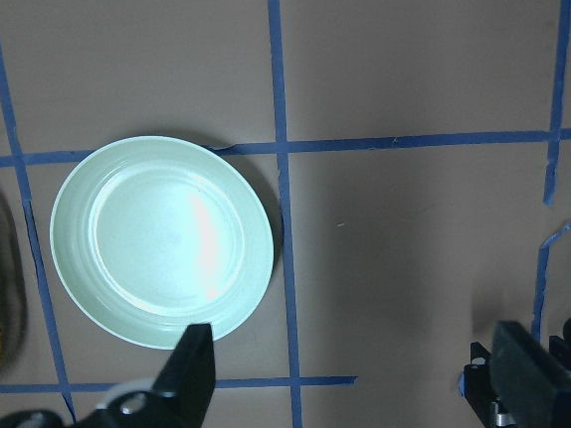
Report the depth value at the plate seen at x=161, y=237.
1) 1202 millimetres 2) 427 millimetres 3) 603 millimetres 4) 851 millimetres
Answer: 2
Camera view: the plate left or right of the gripper?
1) left 2) right
Answer: 1
